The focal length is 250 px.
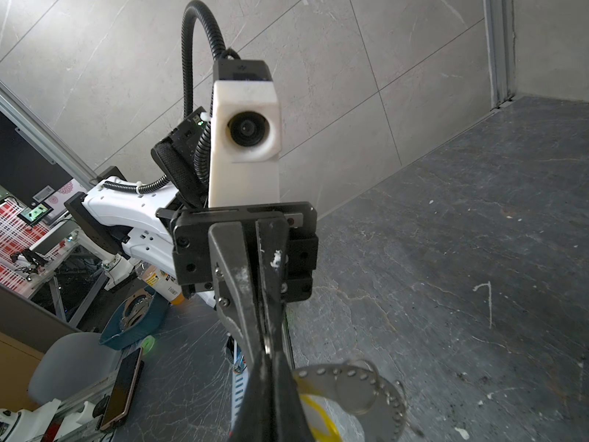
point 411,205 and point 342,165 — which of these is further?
point 342,165

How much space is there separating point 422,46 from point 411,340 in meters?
0.626

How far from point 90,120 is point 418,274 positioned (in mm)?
783

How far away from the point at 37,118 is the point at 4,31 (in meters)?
0.158

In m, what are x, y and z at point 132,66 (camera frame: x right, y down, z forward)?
(-0.365, -0.325, 0.525)

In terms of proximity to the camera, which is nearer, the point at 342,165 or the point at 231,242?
the point at 231,242

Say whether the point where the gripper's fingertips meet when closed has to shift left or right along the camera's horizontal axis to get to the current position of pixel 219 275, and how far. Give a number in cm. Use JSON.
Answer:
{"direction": "left", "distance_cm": 3.4}

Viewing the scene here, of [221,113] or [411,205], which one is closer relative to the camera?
[221,113]

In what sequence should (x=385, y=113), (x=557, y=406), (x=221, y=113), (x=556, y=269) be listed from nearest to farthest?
(x=221, y=113)
(x=557, y=406)
(x=556, y=269)
(x=385, y=113)

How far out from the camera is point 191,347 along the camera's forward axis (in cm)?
60.2

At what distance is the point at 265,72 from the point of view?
11.8cm

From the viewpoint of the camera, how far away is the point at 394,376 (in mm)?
365

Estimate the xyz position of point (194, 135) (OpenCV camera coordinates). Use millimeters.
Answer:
(-87, -69, 206)

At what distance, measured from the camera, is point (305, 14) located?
1.812ft

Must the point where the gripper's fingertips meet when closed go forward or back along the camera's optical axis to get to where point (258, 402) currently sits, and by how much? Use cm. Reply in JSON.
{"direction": "back", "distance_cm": 2.8}

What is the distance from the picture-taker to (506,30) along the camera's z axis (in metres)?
0.625

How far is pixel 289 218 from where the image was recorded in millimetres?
179

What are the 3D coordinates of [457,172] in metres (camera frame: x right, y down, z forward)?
(0.353, -0.099, 0.578)

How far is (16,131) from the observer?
24.05 inches

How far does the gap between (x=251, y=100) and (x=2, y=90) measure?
2.480 ft

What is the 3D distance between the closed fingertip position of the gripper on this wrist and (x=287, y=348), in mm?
427

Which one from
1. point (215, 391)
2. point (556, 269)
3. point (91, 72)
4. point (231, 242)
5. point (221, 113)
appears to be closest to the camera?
point (221, 113)

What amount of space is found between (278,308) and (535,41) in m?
0.823

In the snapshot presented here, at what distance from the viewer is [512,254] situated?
1.335 feet

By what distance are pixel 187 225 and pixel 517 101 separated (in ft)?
2.691

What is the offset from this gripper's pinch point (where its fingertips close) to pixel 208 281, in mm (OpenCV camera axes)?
(-50, -11, 74)

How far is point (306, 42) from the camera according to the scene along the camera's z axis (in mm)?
578
